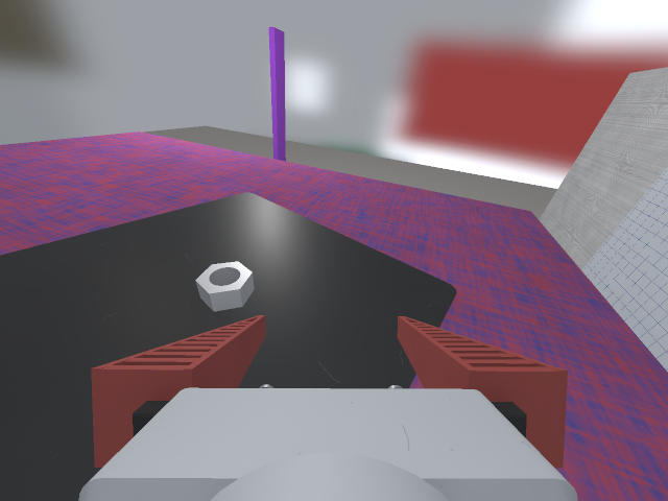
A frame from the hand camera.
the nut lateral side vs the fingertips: left
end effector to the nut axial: 5.0 cm
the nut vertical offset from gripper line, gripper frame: 0.9 cm up
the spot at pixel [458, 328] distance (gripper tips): 13.3 cm
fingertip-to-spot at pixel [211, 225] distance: 24.2 cm
